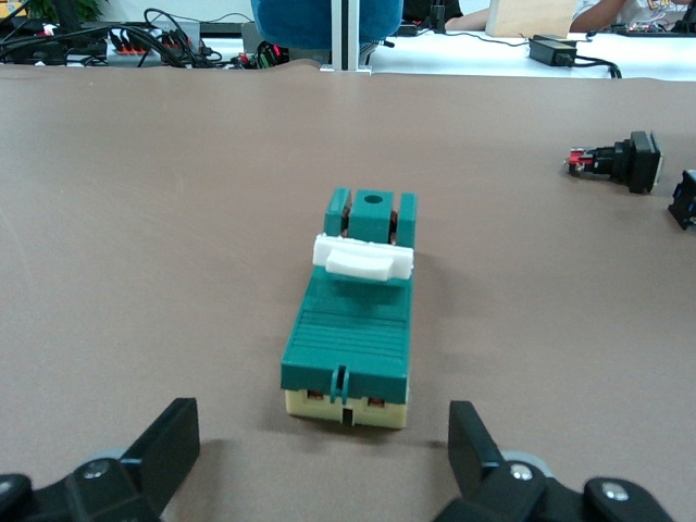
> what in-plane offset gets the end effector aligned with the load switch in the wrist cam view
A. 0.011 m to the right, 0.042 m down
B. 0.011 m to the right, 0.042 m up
B
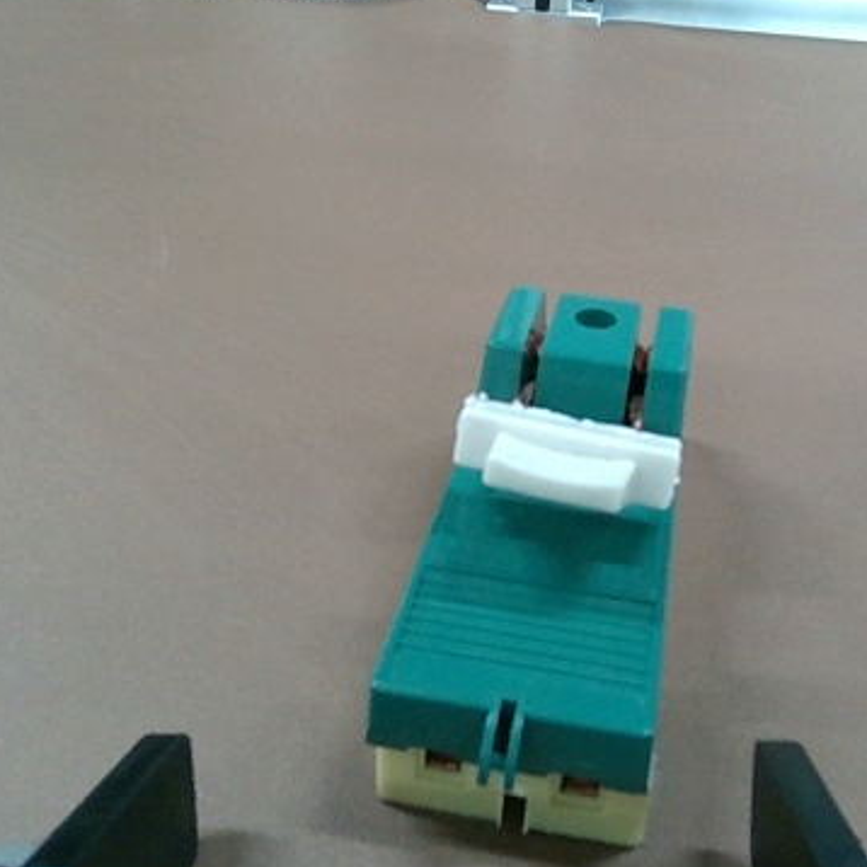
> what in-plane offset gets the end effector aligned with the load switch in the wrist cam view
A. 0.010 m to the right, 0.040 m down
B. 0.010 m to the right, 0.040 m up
B
